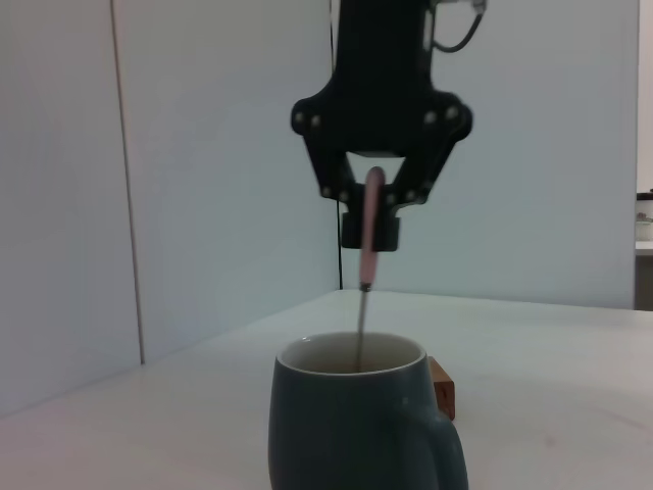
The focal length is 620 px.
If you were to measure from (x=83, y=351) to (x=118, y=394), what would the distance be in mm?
57

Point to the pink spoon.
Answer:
(368, 239)

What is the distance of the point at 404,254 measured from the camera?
3.178ft

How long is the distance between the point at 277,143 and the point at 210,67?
0.512 ft

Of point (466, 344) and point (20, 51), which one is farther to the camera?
point (466, 344)

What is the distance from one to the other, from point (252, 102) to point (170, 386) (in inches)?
15.17

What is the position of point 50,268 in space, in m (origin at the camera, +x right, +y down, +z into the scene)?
(-0.241, 0.019, 0.562)

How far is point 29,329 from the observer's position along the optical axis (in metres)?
0.55

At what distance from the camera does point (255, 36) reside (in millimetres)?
806

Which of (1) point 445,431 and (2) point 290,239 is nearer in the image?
(1) point 445,431

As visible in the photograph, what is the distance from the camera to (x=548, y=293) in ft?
2.84

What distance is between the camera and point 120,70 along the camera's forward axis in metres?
0.62

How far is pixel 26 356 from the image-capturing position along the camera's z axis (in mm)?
547

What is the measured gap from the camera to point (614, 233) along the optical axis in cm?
81.3

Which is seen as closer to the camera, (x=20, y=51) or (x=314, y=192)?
(x=20, y=51)

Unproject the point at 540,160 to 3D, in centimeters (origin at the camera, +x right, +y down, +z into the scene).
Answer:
(29.8, -11.7, 84.5)

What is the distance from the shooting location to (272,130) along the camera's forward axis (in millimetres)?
846

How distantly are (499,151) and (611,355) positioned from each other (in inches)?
13.84
